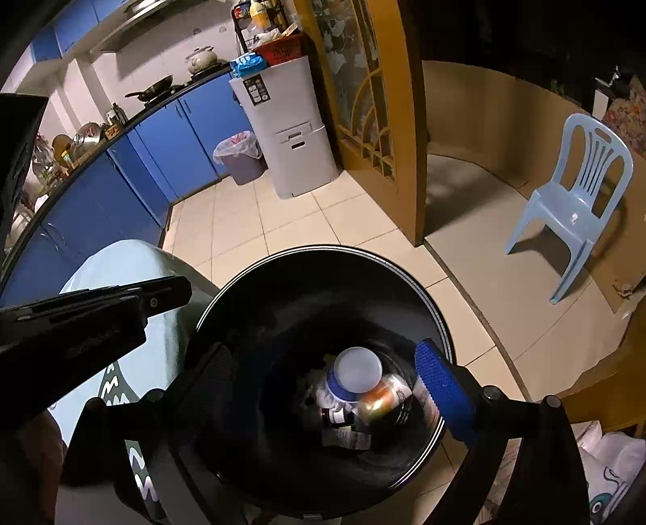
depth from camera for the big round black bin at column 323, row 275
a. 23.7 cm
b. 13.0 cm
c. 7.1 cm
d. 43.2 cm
a
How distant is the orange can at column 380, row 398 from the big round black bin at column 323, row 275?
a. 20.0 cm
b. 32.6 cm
a
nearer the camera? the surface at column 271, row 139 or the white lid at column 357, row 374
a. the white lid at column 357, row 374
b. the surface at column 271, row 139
a
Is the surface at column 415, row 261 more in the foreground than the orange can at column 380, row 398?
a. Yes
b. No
b
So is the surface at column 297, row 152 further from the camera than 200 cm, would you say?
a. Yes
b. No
b
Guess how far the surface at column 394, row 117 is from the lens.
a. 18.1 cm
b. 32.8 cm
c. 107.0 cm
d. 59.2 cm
d
